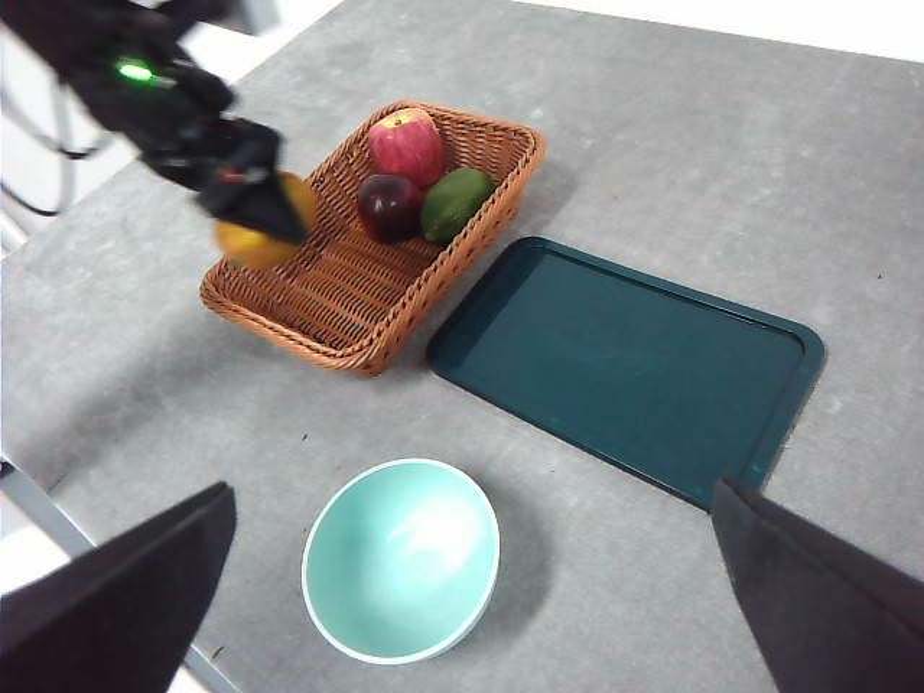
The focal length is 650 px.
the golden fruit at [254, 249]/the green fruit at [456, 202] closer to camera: the golden fruit
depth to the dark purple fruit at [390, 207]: 57 centimetres
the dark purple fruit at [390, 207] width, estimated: 5 centimetres
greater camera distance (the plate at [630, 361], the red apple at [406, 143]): the red apple
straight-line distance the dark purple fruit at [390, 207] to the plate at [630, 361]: 24 centimetres
